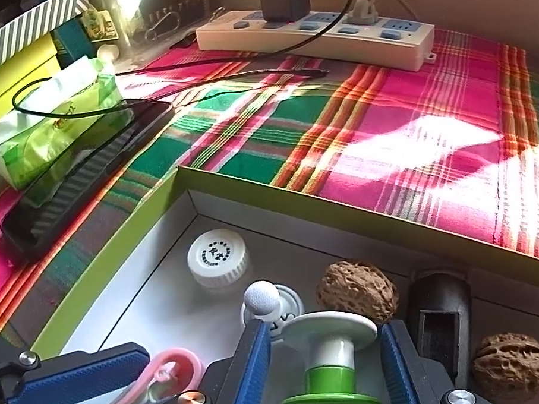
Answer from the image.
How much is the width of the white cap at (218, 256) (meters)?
About 0.028 m
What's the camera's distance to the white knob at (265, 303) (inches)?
About 4.8 in
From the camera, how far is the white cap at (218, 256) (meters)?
About 0.152 m
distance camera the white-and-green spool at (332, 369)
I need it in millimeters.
About 110 mm
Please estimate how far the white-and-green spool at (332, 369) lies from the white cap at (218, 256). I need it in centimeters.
About 7.1 cm
